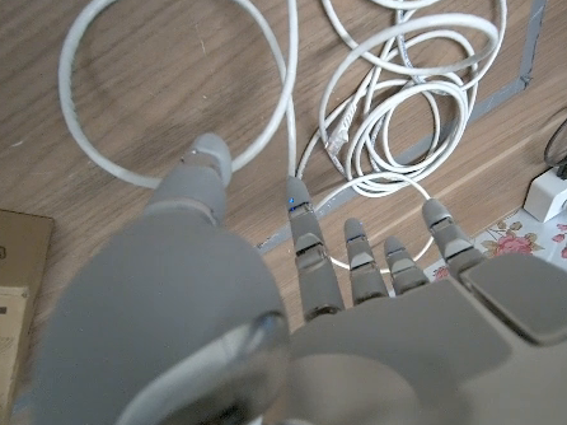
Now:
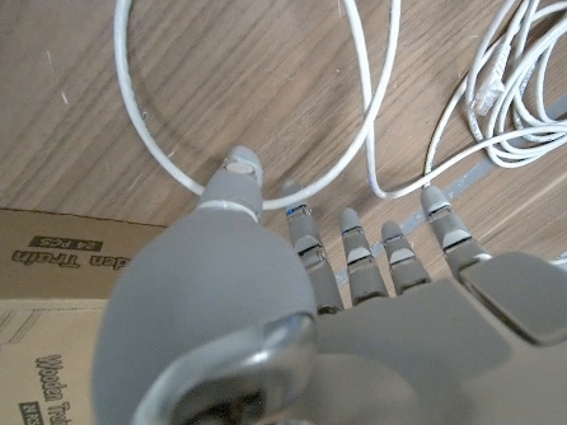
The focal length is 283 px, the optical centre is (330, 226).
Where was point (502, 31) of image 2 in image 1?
[352, 92]
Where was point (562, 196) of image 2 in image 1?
[419, 224]
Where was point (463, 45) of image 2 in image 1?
[321, 96]
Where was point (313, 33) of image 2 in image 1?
[177, 63]
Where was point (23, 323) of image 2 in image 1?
out of view
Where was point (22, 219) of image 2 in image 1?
out of view
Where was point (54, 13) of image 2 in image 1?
out of view
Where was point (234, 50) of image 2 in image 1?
[93, 63]
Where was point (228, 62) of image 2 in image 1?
[85, 73]
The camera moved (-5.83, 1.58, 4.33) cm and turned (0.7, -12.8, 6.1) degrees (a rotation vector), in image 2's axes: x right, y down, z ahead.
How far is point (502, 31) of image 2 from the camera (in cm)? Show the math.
Match in image 1: (352, 92)
Lens distortion: small, but non-square pixels can throw off triangulation
Depth by eye ≈ 20.3 cm
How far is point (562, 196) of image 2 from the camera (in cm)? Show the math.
Match in image 1: (419, 224)
Lens distortion: small
With the camera's turn undone = (419, 224) rotated by (-0.7, 12.8, -6.1) degrees = (494, 213)
Disparity in x = 494 - 562 = -68 px
Pixels from centre = 494 - 330 = 164 px
Depth = (focal length × move right - pixels from centre × move ahead) / disparity = (283 × (-5.83) - 164 × 4.33) / (-68) = (-1649.89 - 710.12) / (-68) = -2360.01 / (-68) = 34.7 cm
